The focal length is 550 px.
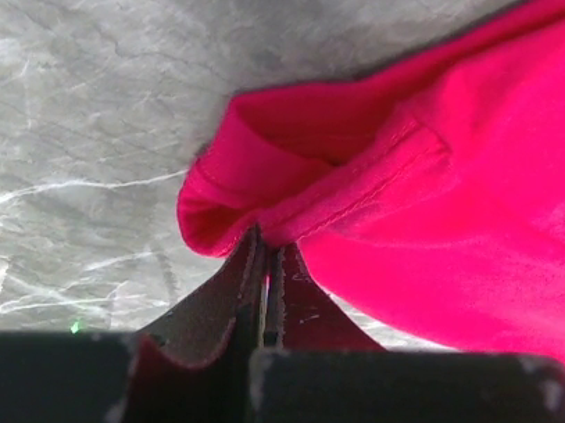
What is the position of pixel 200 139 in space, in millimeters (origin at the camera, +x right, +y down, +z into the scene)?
(-22, -19, 143)

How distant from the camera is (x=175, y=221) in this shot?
0.175 metres

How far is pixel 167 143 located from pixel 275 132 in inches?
1.15

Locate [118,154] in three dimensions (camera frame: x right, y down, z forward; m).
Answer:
(-0.044, -0.016, 0.147)

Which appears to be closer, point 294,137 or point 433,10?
point 433,10

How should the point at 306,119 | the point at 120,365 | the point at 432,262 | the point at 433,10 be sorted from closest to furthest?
the point at 120,365 → the point at 433,10 → the point at 306,119 → the point at 432,262

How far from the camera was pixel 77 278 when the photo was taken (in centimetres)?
20.4

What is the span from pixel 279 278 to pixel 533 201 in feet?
0.329

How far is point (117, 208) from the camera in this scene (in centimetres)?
16.8

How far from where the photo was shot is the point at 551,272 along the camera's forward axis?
198 millimetres

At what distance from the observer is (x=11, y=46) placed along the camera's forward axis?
0.383 ft

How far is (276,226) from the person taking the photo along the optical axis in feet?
0.484

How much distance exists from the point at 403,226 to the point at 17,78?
0.379ft

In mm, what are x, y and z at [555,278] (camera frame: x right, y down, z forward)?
(102, 25, 201)

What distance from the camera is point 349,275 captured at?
0.191 m

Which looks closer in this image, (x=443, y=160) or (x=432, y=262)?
(x=443, y=160)

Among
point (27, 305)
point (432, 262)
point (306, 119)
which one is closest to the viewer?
point (306, 119)

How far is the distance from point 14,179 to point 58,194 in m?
0.013

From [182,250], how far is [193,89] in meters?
0.075

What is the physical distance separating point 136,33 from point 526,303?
17.7 centimetres

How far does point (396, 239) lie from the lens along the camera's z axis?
0.576 ft

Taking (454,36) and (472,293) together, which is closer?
(454,36)

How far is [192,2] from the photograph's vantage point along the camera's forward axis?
109 mm
